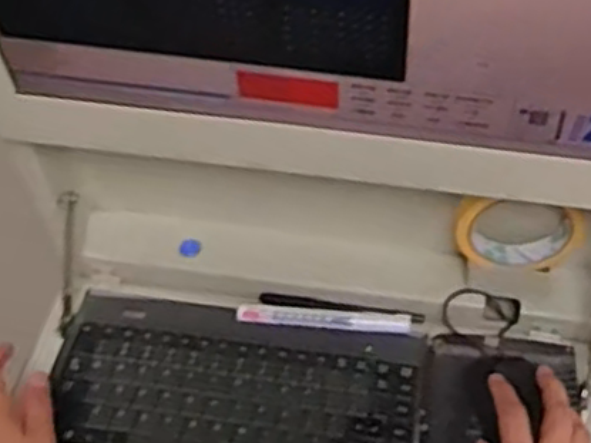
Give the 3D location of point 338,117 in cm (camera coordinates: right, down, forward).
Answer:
(2.6, -6.2, 51.7)

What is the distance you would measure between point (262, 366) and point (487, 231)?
207 mm

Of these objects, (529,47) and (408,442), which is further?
(408,442)

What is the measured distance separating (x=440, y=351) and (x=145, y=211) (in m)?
0.286

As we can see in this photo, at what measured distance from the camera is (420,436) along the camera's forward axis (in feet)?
2.178

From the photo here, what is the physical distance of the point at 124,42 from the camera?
50.8cm

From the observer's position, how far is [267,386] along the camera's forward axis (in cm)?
68.7

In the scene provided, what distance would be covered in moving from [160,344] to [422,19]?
0.378 metres

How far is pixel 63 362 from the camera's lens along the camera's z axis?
71.3cm

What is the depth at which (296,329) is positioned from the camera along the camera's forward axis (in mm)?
715

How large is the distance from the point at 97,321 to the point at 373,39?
0.378 metres

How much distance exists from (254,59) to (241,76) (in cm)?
1.8

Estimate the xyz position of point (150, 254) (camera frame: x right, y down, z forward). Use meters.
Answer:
(-0.129, 0.029, 0.809)

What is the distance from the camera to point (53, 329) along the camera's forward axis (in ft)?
2.389

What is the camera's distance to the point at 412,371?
695 millimetres

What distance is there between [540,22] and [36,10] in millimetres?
277

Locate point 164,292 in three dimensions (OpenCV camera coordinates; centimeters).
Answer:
(-10.6, 5.8, 74.3)

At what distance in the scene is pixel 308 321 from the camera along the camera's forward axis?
71.7 centimetres

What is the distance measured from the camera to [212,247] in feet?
2.686

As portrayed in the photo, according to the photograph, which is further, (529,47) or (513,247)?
(513,247)
